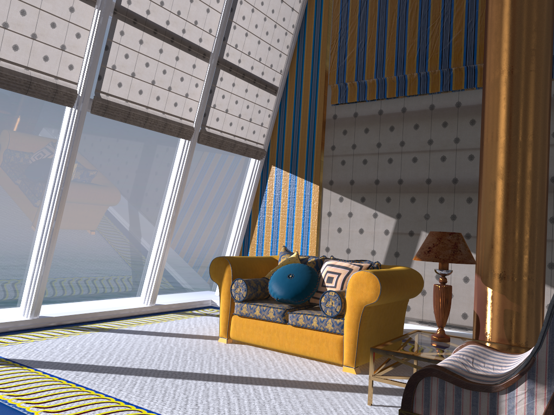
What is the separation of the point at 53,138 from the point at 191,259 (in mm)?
10827

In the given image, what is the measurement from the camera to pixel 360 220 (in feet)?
20.4

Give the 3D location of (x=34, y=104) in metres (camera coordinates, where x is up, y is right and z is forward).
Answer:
(5.56, -13.01, 24.68)

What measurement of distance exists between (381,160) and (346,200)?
689 mm

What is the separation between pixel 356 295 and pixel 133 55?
331 cm

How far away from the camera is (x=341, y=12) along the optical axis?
21.1 ft

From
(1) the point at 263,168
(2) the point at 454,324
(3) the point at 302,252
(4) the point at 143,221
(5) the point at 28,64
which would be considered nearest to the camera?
(5) the point at 28,64

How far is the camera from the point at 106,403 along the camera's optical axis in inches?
111

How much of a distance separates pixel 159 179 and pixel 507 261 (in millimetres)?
27373

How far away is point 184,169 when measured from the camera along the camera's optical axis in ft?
19.3

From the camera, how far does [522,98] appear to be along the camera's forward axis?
3.59 m

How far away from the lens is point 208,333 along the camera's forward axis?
495 centimetres

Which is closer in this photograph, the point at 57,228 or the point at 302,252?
the point at 57,228

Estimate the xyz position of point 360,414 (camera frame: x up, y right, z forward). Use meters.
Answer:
(-1.22, 0.44, 2.90)

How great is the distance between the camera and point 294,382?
345 cm

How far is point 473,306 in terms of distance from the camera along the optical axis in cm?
537

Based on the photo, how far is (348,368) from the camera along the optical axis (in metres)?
3.81

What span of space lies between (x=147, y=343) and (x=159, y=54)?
9.88 ft

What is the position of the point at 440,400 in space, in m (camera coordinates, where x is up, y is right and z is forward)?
(-0.80, 0.65, 2.05)

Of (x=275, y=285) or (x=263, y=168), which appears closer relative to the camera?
(x=275, y=285)

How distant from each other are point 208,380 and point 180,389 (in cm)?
27

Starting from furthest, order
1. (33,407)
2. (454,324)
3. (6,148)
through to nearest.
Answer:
1. (6,148)
2. (454,324)
3. (33,407)

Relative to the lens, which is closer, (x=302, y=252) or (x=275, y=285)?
(x=275, y=285)
